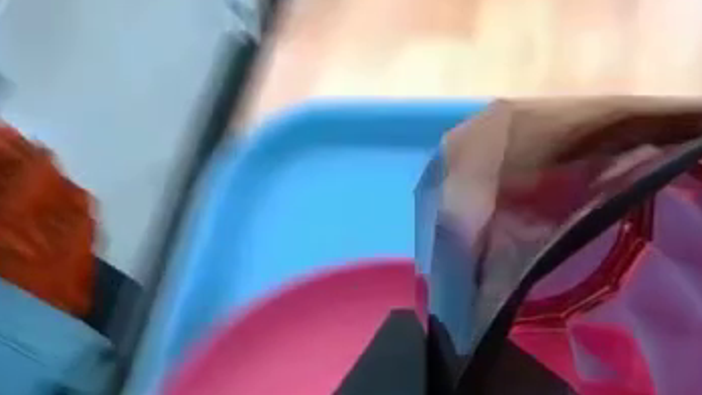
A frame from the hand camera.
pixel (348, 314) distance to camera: 32.5 cm
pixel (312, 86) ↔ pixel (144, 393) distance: 22.0 cm
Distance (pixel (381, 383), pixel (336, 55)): 39.2 cm
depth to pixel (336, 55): 45.1 cm
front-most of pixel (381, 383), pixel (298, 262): Pixel (381, 383)
